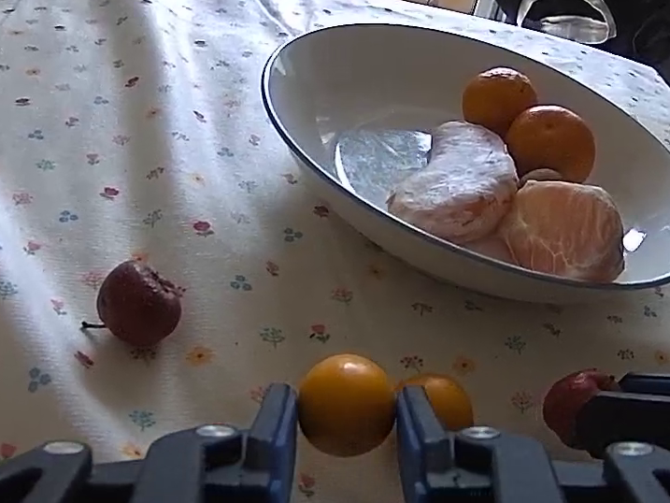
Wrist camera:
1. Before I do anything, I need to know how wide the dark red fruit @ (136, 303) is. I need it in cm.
~2.5 centimetres
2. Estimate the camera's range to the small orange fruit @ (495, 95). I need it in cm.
~33.5 centimetres
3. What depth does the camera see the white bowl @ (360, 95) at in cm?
~33.7 centimetres
